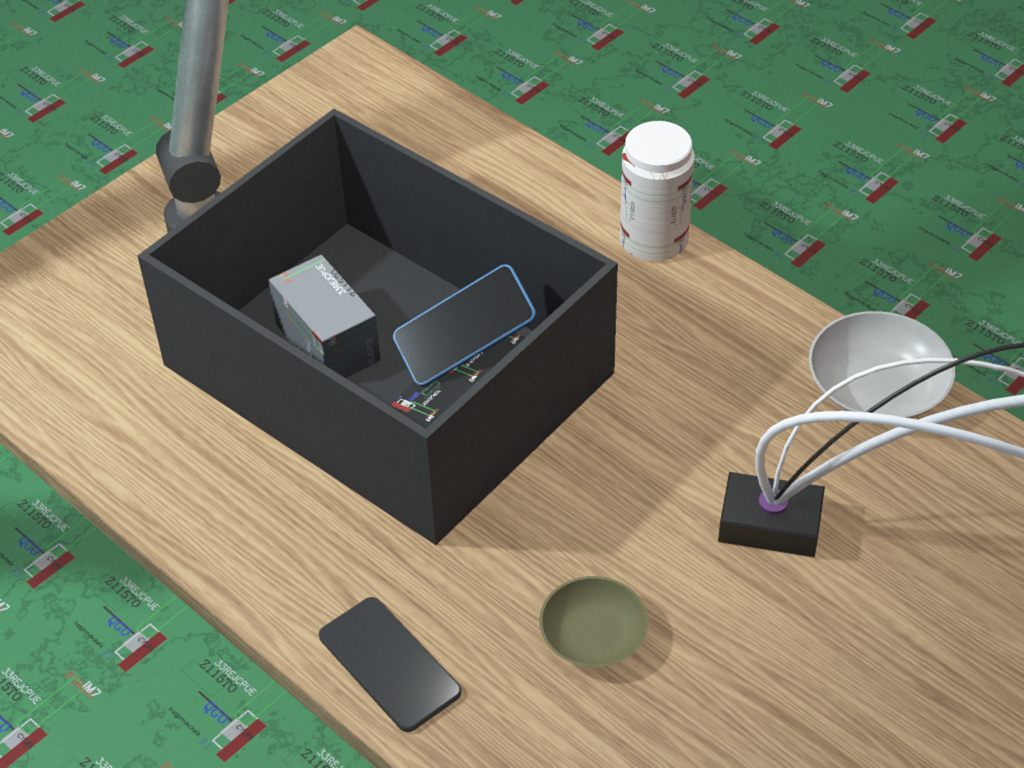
A straight line from the jar located at 656,191 to the surface at 69,150 would be 1.64 m long.
From the viewpoint of this photo, the jar located at 656,191 is 2.04 m away.
The camera sees the bowl located at 875,347 at a depth of 2.02 m.
Between the surface at 369,384 and the surface at 409,764, the one closer to the camera is the surface at 409,764.
Measured from the camera, the surface at 361,474 is 1.88 m away.
Along the camera's viewing axis, the surface at 515,450 is 1.91 m out.
